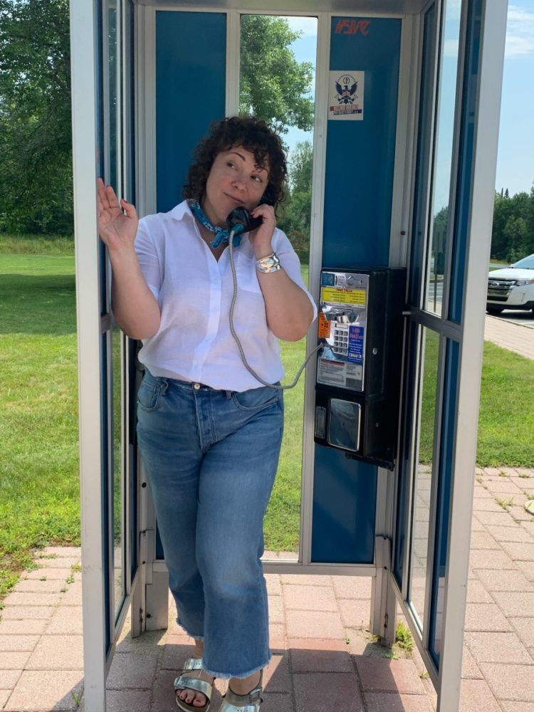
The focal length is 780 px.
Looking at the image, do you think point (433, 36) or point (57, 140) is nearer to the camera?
point (433, 36)

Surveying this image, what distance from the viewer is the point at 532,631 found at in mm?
3635

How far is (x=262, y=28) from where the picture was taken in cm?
318

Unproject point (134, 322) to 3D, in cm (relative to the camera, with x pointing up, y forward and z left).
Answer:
(10, 241, 41)

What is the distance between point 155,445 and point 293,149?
139 centimetres

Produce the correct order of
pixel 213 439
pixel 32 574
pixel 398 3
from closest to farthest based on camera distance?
1. pixel 213 439
2. pixel 398 3
3. pixel 32 574

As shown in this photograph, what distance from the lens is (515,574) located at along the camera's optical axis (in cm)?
426

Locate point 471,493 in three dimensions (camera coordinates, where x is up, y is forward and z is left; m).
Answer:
(-0.41, 2.34, -0.61)

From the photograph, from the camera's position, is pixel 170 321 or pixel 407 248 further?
pixel 407 248

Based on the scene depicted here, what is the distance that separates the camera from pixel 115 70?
2.58m

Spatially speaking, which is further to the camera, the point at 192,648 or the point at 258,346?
the point at 192,648

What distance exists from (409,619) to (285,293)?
4.60 ft

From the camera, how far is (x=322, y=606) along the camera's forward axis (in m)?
3.78

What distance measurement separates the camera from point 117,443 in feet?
9.14

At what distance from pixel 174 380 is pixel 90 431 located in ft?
1.26

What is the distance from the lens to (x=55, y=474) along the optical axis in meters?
5.95

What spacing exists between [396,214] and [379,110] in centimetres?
42

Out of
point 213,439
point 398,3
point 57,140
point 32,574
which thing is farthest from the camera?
point 57,140

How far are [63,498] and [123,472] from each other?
263 cm

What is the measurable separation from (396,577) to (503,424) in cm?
473

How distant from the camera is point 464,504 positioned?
235cm

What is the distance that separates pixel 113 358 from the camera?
2588mm

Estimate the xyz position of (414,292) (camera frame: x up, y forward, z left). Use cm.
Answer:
(25, 312, -59)
